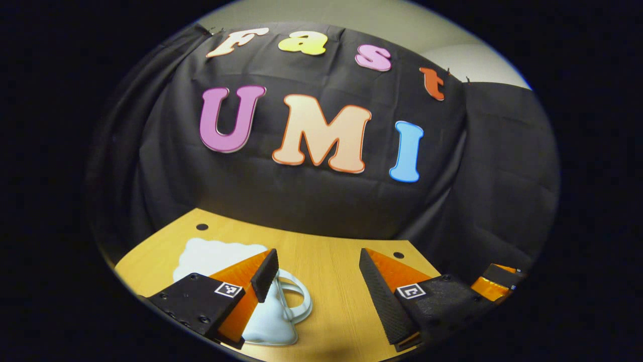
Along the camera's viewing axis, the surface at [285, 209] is 61.3 centimetres out.
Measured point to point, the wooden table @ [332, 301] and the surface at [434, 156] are 76.1 centimetres apart.
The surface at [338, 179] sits 59.3 centimetres from the camera.
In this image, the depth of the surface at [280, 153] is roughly 54.5 centimetres.
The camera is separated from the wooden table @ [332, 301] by 32.0 centimetres.
